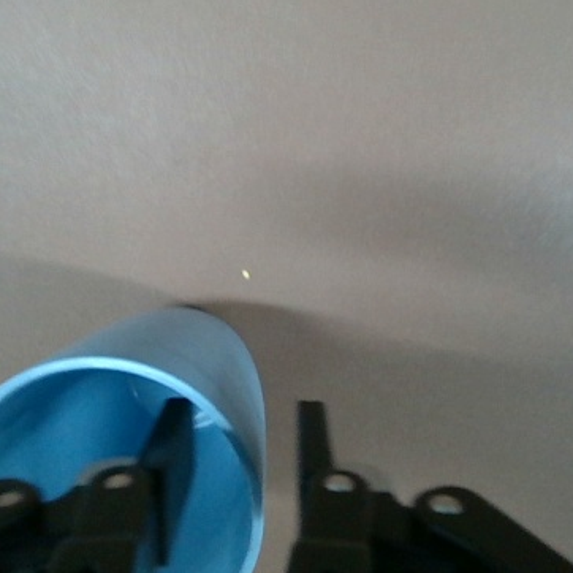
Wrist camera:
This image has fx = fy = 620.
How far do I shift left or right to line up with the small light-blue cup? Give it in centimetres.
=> Left 5.8 cm
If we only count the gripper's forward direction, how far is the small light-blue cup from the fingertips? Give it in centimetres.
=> ~3.7 cm
